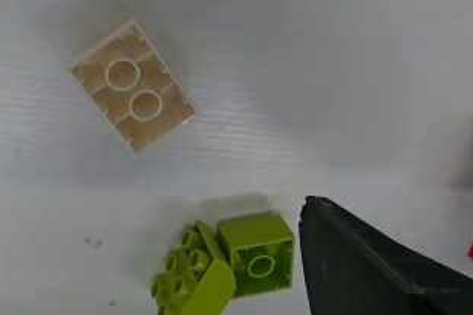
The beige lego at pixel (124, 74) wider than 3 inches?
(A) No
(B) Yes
(A)
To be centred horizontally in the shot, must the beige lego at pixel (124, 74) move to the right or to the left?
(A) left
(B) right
(B)
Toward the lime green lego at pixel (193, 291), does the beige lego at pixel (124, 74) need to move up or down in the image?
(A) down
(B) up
(A)
